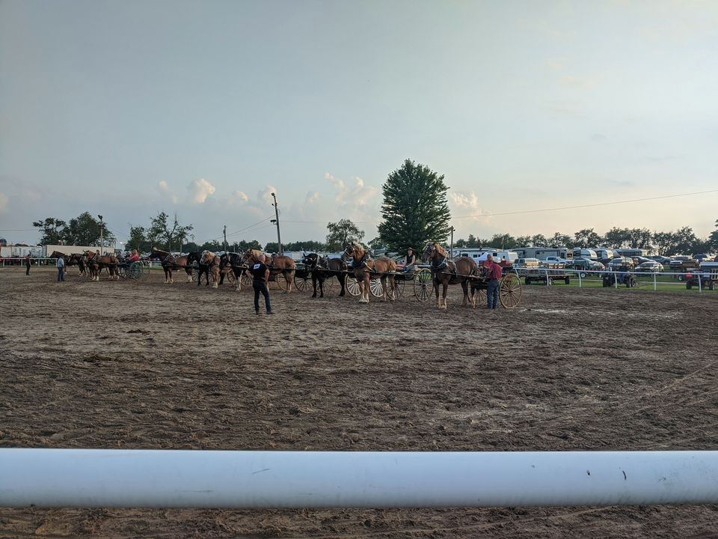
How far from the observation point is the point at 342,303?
17922 mm

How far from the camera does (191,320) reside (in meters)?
13.0

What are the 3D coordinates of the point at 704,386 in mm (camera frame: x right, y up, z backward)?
(4609, -1563, -6543)

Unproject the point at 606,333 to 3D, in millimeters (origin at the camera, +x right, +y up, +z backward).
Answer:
(5628, -1456, -11156)

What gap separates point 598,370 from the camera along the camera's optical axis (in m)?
7.54

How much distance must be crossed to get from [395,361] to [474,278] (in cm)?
912

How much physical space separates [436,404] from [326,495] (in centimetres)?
495

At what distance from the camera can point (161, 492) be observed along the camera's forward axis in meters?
0.99

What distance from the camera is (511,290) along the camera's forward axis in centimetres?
1641

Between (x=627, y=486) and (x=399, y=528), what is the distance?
2.53 m

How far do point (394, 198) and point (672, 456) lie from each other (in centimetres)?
5937

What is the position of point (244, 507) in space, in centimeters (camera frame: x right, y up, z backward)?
(-23, -48, -99)

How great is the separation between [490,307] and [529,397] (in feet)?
34.3

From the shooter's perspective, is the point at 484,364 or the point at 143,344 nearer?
the point at 484,364

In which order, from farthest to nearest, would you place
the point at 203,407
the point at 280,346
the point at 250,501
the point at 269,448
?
1. the point at 280,346
2. the point at 203,407
3. the point at 269,448
4. the point at 250,501

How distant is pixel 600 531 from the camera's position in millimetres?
3225

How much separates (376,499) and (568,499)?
407mm

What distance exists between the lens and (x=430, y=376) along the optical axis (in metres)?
7.06

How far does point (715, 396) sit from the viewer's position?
609 centimetres

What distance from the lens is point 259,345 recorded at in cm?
945

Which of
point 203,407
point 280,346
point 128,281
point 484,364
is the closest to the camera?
point 203,407

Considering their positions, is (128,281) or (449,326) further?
(128,281)

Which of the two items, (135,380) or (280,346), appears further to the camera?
(280,346)
